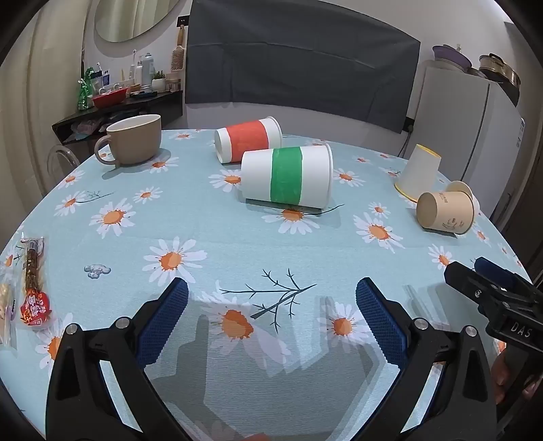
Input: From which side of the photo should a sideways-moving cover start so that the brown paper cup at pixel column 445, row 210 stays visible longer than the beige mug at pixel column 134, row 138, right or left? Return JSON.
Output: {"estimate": "left"}
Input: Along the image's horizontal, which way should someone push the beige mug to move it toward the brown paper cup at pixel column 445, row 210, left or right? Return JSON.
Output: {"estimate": "right"}
